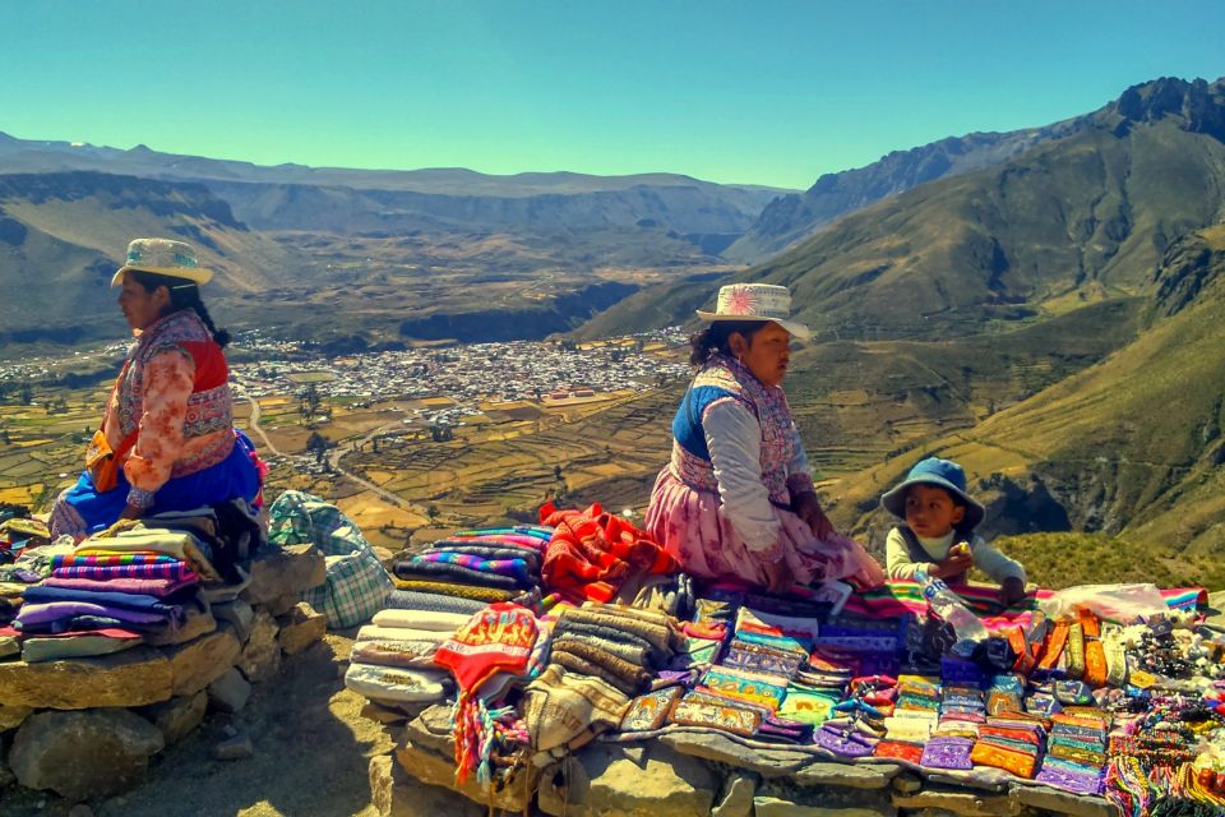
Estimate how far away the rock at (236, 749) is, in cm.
441.0
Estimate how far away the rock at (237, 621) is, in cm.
470.1
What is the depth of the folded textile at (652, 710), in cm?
375.5
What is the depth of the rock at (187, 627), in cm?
427.7
